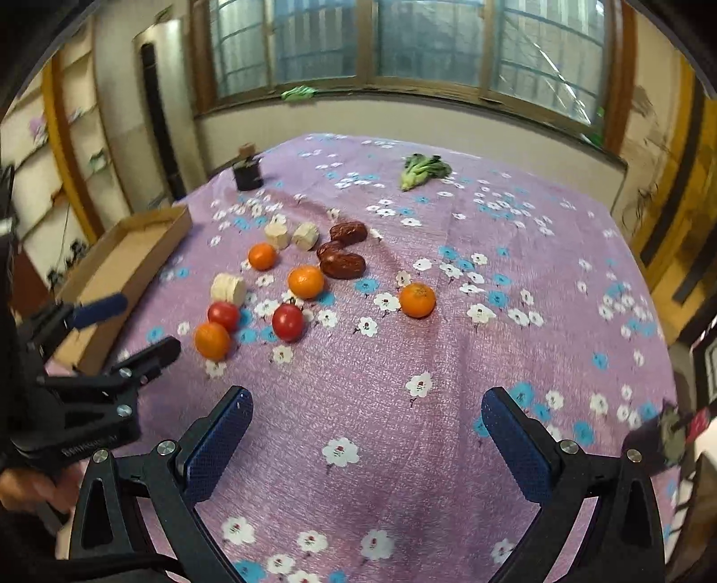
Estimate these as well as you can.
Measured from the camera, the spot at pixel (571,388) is 7.8 inches away.
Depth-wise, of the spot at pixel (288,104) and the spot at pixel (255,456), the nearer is the spot at pixel (255,456).
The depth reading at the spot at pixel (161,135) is 46.8 inches.
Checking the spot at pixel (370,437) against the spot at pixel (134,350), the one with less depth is the spot at pixel (370,437).
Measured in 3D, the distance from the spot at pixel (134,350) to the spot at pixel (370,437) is 10.7 inches.
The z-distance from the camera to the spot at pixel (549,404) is 7.5 inches.
